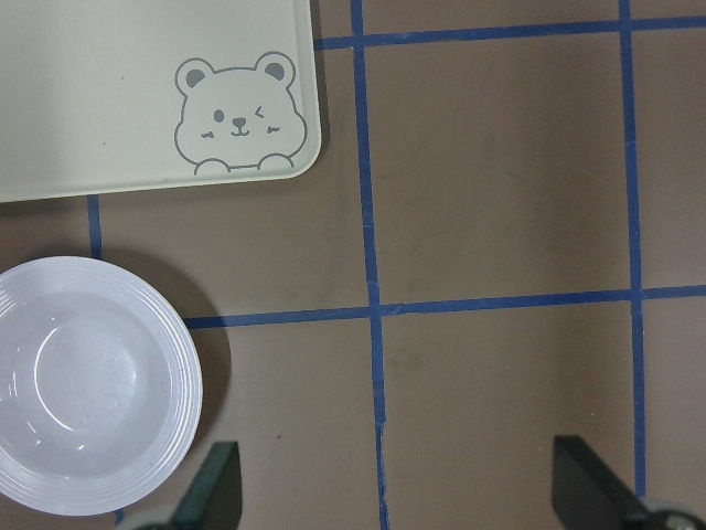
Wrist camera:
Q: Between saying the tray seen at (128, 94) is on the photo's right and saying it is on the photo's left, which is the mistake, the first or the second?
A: The first.
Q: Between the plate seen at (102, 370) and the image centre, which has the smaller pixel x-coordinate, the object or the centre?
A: The object.
